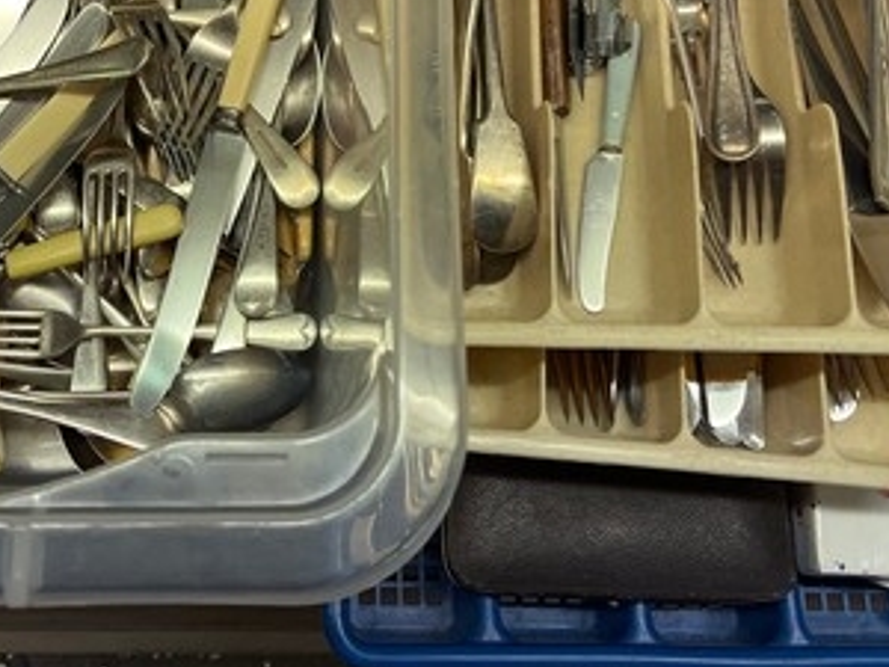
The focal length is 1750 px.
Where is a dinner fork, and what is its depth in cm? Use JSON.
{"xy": [102, 247], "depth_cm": 81.8}
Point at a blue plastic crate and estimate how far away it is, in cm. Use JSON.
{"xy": [694, 632], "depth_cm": 85.8}
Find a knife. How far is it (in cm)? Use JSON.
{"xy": [214, 179], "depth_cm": 81.9}
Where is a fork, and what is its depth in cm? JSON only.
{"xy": [69, 330], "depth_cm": 81.0}
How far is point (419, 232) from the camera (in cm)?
69.9
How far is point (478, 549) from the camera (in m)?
0.827
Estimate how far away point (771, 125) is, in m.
0.812
